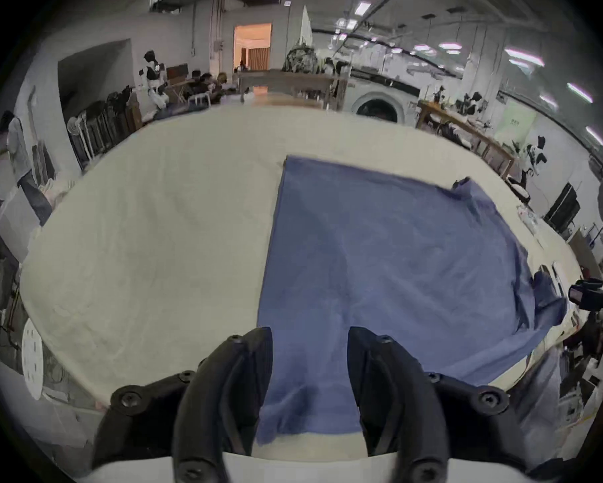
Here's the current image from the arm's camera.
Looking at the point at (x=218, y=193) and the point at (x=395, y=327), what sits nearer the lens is the point at (x=395, y=327).
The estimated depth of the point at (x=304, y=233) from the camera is 25.8 cm.
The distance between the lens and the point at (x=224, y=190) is 30.1 cm.
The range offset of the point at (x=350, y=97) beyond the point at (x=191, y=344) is 95.4 cm.
